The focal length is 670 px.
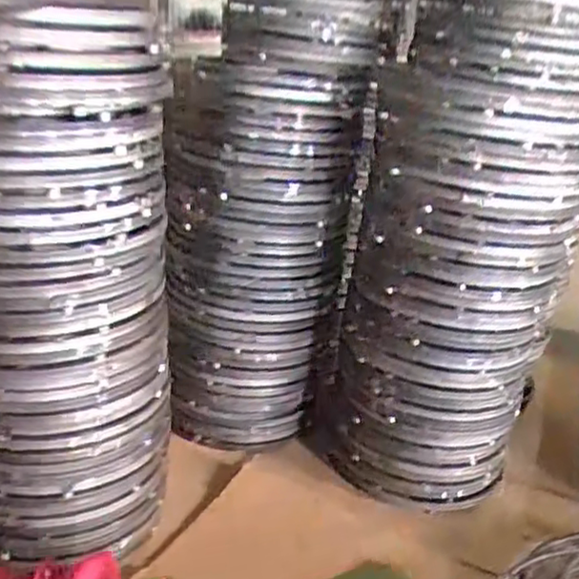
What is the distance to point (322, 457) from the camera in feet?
4.971

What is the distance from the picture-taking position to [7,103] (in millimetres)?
862

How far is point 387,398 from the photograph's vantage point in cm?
134.4

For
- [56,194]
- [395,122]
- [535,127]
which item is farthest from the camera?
[395,122]

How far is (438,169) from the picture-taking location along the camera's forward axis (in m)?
1.147

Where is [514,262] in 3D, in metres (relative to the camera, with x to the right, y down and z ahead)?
(0.390, -0.045, 1.167)

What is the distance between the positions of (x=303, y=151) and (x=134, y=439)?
0.632 m

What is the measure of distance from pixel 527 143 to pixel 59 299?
0.768 m

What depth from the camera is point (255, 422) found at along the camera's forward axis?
1544 millimetres

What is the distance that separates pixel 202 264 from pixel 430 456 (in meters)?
0.627

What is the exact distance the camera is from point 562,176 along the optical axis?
3.723ft

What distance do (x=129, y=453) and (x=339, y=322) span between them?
0.547 meters

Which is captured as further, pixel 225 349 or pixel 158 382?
pixel 225 349

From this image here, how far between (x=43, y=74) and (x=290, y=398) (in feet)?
2.991

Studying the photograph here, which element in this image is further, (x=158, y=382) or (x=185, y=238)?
(x=185, y=238)

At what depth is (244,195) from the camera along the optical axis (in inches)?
55.08

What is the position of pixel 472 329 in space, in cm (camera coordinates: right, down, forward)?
(34.3, 7.6, 125.3)

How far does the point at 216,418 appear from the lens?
1.541 meters

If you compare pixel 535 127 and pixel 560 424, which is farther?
pixel 560 424

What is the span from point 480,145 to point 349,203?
1.321ft

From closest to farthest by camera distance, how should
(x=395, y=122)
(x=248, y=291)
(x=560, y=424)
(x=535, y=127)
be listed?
(x=535, y=127), (x=395, y=122), (x=248, y=291), (x=560, y=424)

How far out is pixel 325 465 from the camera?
1.509 m

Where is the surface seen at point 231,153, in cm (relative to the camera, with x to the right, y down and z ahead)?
(-11.8, -27.4, 136.4)
